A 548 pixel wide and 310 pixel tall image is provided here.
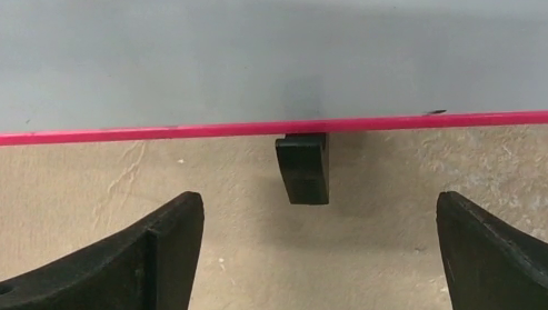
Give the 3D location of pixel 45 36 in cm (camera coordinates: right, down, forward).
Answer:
(-5.4, -2.8, 11.9)

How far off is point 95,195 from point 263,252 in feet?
0.225

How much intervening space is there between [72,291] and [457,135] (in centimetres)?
13.6

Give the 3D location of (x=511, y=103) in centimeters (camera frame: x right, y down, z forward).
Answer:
(6.8, -1.5, 13.1)

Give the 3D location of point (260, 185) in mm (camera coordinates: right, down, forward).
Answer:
(-4, 11, 182)

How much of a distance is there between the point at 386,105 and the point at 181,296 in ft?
0.249

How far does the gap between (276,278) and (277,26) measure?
0.107m

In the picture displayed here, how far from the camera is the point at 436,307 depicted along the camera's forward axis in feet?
0.581

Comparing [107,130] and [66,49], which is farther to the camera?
[107,130]

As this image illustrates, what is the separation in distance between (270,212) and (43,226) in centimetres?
8.9

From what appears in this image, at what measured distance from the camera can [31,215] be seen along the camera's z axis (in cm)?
19.8

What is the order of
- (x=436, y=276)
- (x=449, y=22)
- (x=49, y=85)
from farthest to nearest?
1. (x=436, y=276)
2. (x=49, y=85)
3. (x=449, y=22)

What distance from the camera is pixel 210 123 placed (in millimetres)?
147

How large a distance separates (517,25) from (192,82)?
82mm

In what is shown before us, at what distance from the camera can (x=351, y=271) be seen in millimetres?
181

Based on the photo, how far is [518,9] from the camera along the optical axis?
102 mm

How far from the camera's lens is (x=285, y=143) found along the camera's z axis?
13.9 cm

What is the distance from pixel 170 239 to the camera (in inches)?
4.68

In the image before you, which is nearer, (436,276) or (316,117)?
(316,117)

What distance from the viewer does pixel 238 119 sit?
0.471 feet

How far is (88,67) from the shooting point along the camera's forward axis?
12.8 cm

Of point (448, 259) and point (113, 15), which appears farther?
point (448, 259)

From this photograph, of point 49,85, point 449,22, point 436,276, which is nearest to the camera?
point 449,22
